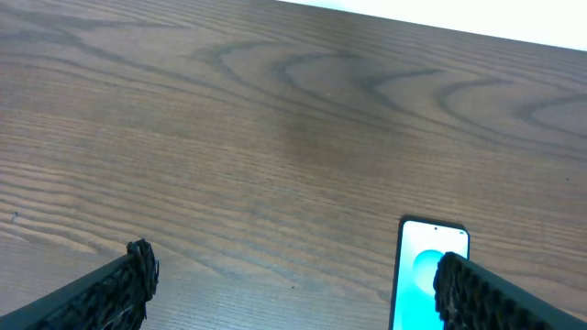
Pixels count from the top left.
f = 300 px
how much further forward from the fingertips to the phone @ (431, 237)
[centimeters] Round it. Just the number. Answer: 18
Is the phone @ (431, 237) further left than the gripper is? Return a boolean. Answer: False
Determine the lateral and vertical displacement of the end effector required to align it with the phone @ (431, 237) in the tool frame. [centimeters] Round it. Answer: right by 15, down by 14
